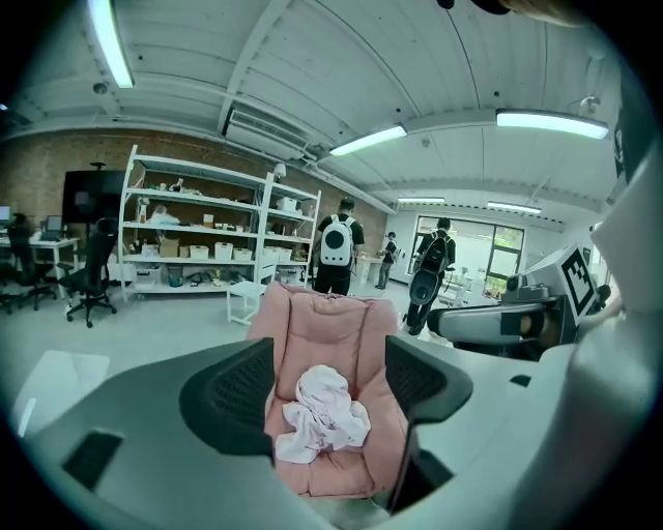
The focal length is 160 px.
In this photo, of the spot at pixel (226,270) and the spot at pixel (344,149), the one closer to the camera is the spot at pixel (344,149).
The spot at pixel (292,183) has a depth from the camera of 3.3 meters.
The camera is separated from the spot at pixel (290,373) by 0.6 meters.
From the lens, the spot at pixel (228,154) is about 2.3 meters away.
The Euclidean distance from the spot at pixel (344,149) to the spot at pixel (228,154) measures 2.1 meters.
